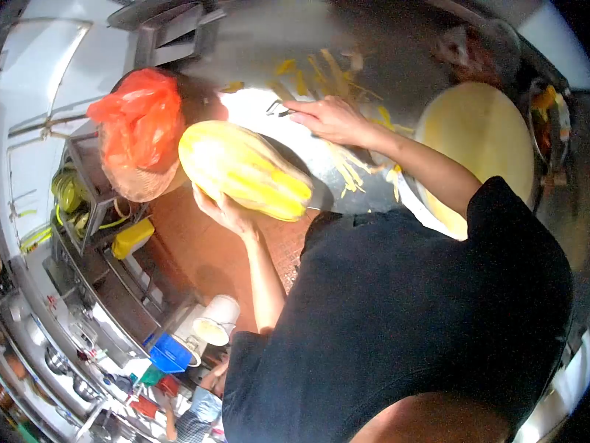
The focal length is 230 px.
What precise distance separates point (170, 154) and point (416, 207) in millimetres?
645

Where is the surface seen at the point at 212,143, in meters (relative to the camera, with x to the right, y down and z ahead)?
(-0.155, -0.148, 0.391)

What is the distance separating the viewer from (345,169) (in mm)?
539

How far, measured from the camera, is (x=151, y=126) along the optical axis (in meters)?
0.38

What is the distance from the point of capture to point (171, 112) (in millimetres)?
400

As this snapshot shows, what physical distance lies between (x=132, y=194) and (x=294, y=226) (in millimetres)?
1151

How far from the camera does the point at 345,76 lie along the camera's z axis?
0.45 m

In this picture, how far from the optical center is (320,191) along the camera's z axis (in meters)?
0.58

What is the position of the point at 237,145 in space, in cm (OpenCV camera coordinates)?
(-10.8, -14.4, 40.2)

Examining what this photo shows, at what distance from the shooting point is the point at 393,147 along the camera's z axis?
0.33 m

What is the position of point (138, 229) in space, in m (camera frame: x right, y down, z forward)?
(-1.365, 0.072, 1.642)

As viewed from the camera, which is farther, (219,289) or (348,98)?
(219,289)

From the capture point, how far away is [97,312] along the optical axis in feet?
5.94

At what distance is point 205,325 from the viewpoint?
157.4 cm

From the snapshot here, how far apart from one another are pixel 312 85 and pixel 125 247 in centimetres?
196.3

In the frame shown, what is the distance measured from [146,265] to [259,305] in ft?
7.58

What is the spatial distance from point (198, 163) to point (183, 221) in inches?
58.31

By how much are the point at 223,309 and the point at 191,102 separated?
59.44 inches

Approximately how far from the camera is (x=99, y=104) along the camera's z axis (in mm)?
410
